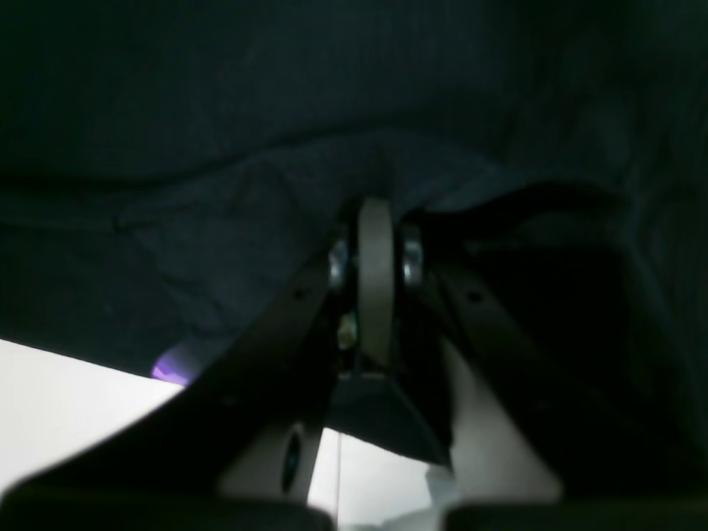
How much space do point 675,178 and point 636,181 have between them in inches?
0.44

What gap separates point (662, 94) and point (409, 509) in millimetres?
197

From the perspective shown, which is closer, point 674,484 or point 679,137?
point 674,484

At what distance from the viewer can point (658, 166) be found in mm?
121

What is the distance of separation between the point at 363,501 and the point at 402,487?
2.3 centimetres

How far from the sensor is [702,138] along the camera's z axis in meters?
0.116

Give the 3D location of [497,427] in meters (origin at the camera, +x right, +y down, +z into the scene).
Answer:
(0.022, 0.024, 0.059)

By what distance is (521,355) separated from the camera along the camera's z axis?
6.6 cm

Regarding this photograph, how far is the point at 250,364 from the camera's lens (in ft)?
0.223

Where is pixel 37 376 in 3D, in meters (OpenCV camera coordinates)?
(-0.202, 0.071, 0.273)

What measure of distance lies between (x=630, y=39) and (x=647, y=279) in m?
0.076

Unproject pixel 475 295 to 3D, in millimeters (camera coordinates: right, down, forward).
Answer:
(25, 6, 82)

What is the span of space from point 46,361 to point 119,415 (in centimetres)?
6.3

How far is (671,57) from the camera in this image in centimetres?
11.6

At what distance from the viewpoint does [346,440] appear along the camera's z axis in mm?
197

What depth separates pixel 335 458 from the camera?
0.200 meters

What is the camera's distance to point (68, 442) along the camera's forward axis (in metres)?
0.273

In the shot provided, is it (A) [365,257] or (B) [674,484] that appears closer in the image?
(B) [674,484]

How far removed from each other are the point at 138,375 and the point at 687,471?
0.241 metres

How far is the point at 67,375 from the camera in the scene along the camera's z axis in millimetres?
262
